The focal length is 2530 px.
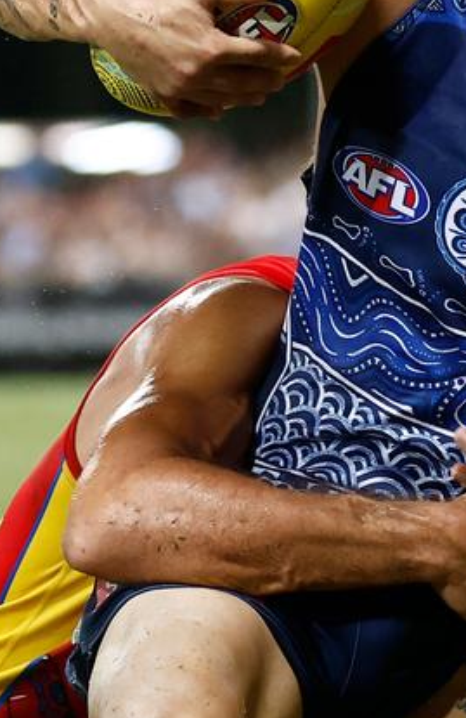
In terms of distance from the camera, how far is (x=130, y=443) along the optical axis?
3864mm

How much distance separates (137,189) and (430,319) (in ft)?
94.9

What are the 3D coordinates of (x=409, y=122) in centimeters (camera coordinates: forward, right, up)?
(402, 28, 37)

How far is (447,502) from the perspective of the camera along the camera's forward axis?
151 inches

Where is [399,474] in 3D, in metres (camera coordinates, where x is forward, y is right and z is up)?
(3.98, 0.26, -0.18)

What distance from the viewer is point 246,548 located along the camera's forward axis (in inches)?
146

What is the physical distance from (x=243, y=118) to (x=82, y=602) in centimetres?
3658

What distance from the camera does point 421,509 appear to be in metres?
3.81

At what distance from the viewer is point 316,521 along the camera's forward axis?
3.75m

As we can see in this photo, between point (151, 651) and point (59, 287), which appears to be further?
point (59, 287)

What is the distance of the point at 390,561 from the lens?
3755 millimetres

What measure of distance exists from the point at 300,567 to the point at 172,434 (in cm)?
33

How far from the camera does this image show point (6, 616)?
4.38 meters

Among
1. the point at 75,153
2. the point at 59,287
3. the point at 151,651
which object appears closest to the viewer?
the point at 151,651

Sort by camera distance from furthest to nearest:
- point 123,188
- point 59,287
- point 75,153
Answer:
point 75,153, point 123,188, point 59,287

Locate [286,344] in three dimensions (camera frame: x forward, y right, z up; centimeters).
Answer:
(414, 9, 2)

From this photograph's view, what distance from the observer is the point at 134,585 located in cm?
378

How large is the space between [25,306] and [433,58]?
2132cm

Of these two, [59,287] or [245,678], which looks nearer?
[245,678]

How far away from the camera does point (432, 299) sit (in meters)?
3.98

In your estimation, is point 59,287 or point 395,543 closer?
point 395,543

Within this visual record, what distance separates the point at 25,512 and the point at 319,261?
722mm

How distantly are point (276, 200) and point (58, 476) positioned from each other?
85.5 ft
